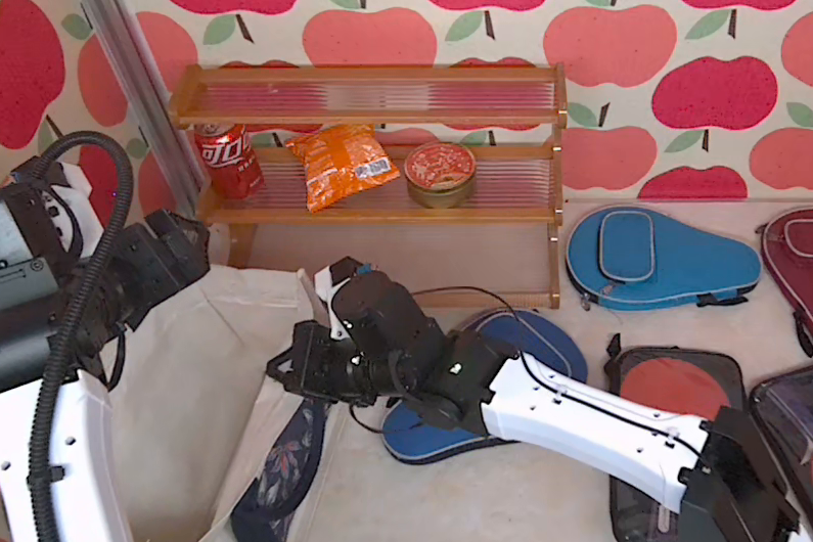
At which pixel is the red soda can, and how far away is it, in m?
(227, 153), 0.957 m
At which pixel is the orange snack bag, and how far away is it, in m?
(341, 162), 1.006 m
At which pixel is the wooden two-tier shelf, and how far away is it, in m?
(479, 145), 1.196 m
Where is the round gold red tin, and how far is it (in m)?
(438, 176), 1.003 m
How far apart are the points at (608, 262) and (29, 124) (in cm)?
75.1
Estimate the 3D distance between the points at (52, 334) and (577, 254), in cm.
78.7
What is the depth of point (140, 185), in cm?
109.6
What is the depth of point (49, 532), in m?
0.399
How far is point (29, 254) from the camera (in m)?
0.492
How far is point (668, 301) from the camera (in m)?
1.083
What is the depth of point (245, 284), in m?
0.827
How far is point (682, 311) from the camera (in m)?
1.096
